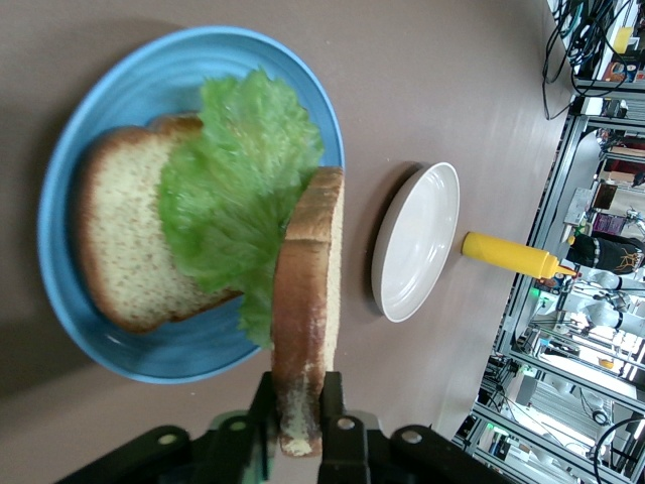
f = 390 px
How far is the plate at (66, 182) from me, looking through this camera? Reply in plain English. It's about 6.2 inches away.
Which would the camera see as farther away: the point at (219, 429) or the bottom bread slice at (121, 252)? Reply in plain English. Probably the bottom bread slice at (121, 252).
What's the distance from my viewpoint to the point at (342, 278)? Reply in plain English. 15.6 inches from the camera.
How much distance separates the camera from the leaf at (237, 202)? Reply in plain English. Its depth is about 7.5 inches.
